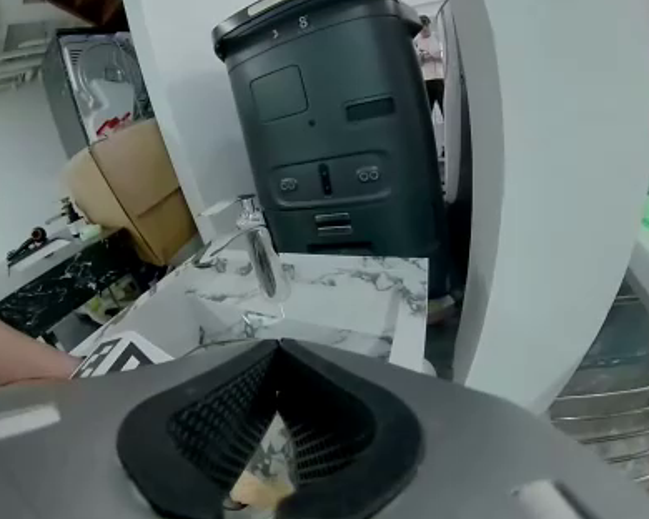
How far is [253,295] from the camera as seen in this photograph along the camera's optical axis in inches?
16.67

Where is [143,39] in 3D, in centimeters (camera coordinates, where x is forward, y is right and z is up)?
(47.2, -54.5, 68.0)

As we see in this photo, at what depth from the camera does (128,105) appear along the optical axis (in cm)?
108.6

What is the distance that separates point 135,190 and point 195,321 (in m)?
0.491

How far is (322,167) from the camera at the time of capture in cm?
64.7

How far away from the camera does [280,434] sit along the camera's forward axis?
0.333 metres

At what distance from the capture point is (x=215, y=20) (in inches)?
26.53

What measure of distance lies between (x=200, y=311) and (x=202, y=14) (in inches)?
41.91

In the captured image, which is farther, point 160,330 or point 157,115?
point 157,115

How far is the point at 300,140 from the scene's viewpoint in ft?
2.039

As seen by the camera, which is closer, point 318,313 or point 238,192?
point 318,313

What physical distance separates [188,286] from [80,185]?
0.704m

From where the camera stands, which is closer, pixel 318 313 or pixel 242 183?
pixel 318 313

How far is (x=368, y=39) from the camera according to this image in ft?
1.471

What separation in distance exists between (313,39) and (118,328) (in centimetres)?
74.1

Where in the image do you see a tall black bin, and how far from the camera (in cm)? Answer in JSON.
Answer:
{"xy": [335, 122], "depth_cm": 57.0}

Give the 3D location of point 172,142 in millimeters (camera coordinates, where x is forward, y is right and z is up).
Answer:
(671, -496, 380)

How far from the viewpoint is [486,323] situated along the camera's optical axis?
37.7cm
